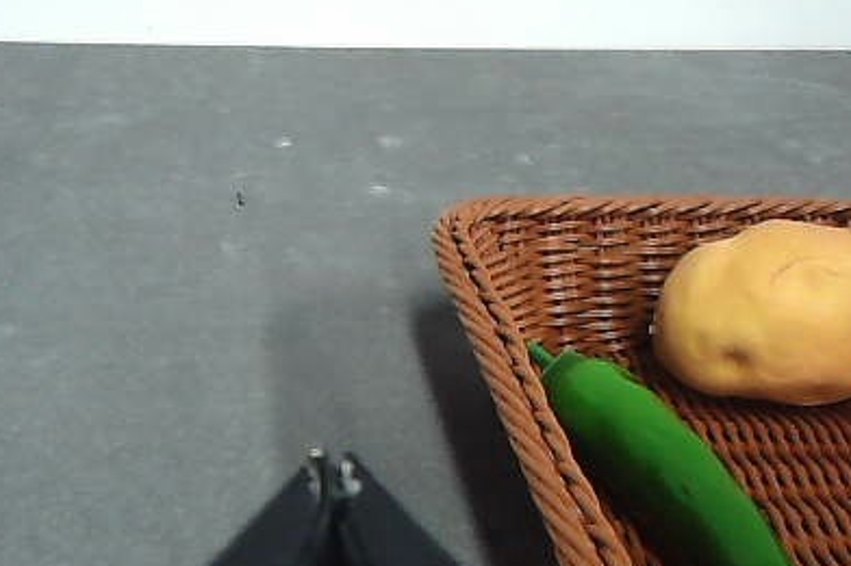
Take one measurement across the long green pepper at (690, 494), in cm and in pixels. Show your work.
Physical span ≈ 3.0 cm
Endpoints: (644, 531), (724, 468)
Span in pixels = √((724 - 644)² + (531 - 468)²) = 102 px
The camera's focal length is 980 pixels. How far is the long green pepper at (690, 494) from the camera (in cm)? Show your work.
Distance from the camera = focal length · physical span / span in pixels = 980 · 3.0 / 102 = 28.8 cm
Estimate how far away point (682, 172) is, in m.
0.578
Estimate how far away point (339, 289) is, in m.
0.442
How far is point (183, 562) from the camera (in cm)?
29.5
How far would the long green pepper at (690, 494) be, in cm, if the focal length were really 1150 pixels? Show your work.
Distance from the camera = focal length · physical span / span in pixels = 1150 · 3.0 / 102 = 33.8 cm
